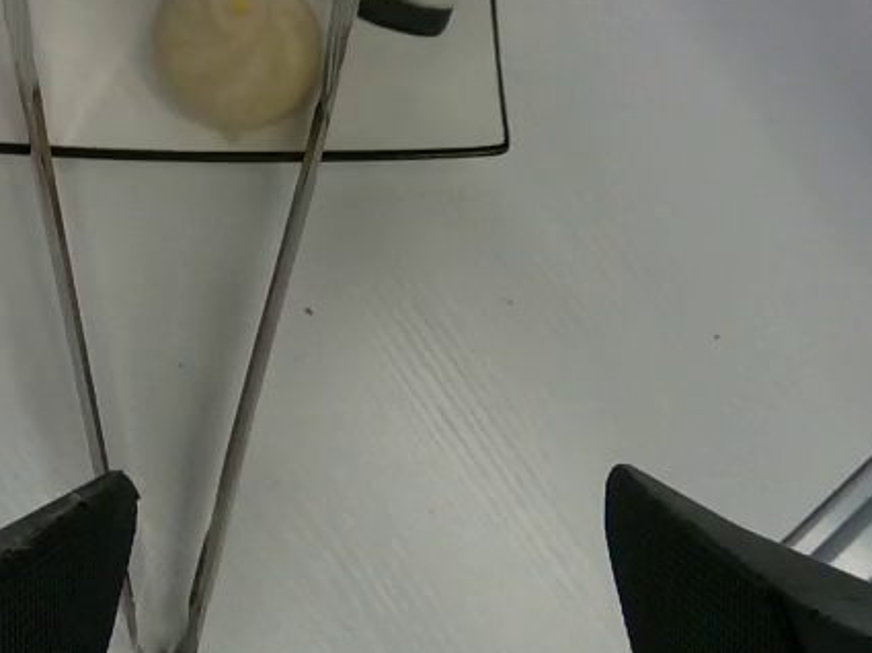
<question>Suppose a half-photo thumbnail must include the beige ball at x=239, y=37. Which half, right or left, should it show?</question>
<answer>left</answer>
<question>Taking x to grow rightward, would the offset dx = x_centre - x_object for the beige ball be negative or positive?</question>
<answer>positive</answer>
